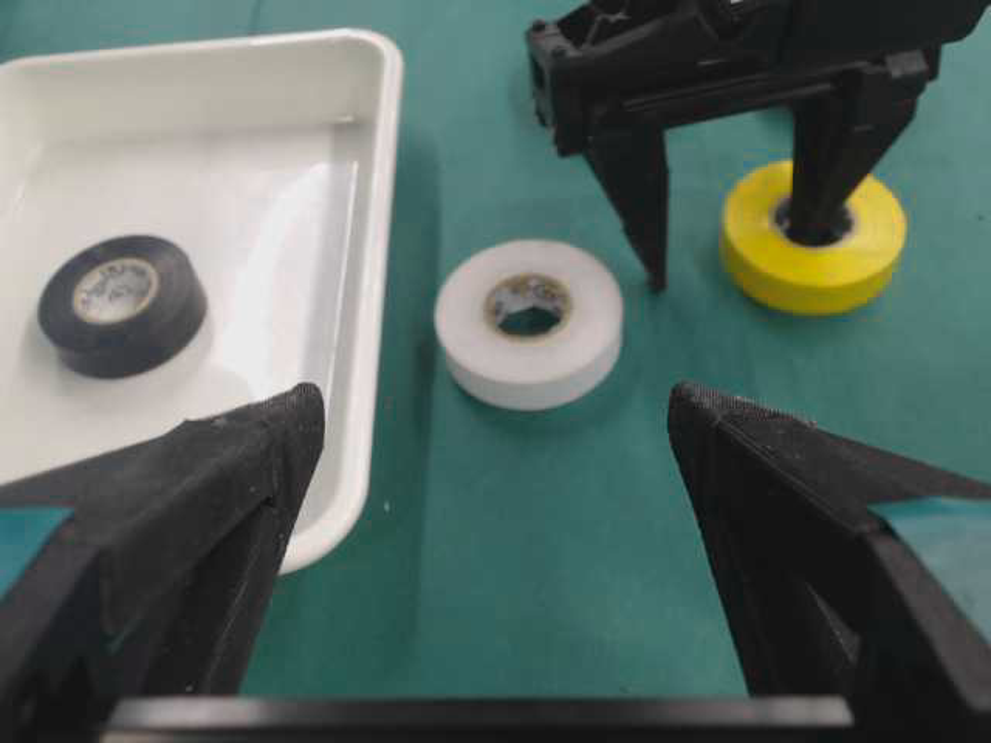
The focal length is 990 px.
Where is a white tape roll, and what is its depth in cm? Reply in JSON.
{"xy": [517, 370], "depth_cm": 38.1}
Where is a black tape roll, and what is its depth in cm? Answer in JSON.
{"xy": [121, 308], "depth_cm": 42.0}
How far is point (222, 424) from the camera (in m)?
0.13
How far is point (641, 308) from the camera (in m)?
0.42
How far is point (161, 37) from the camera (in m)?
0.57
